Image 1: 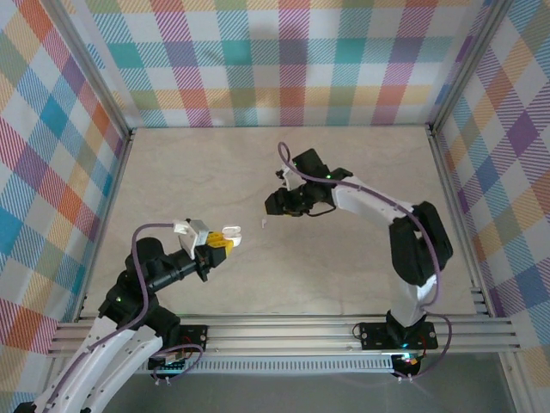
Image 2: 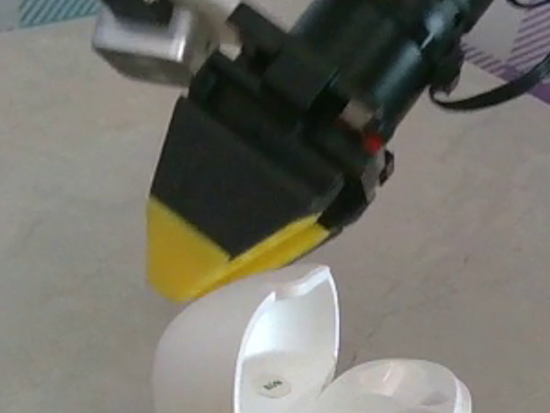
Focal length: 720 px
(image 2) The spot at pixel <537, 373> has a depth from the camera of 43.6 cm.
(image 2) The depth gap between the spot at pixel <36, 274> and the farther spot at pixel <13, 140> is 11.0 cm.
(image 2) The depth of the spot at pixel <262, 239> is 23.9 cm.
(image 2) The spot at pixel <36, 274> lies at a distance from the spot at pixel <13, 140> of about 15.0 cm.
